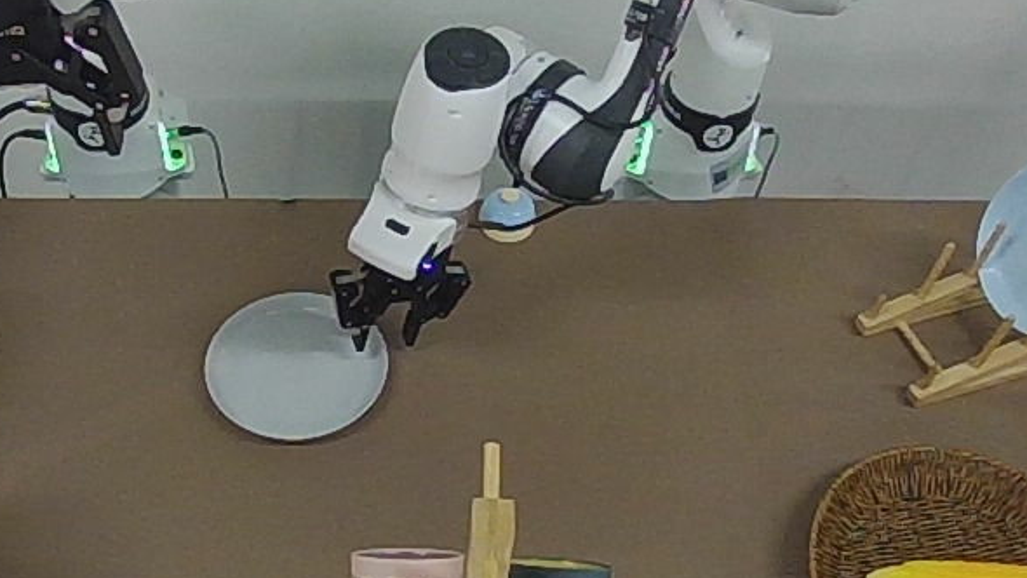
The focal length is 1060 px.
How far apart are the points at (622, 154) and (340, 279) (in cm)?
28.8
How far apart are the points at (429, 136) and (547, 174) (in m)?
0.11
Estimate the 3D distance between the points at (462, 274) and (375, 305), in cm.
9.3
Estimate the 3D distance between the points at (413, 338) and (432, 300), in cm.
4.7
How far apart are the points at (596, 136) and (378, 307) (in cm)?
27.8
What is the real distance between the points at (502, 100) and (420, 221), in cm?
12.9
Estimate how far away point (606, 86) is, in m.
0.88
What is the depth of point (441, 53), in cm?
83.6
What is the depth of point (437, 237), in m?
0.93
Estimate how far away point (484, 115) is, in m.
0.84
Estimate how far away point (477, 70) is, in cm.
82.9
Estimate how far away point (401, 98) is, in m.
0.86
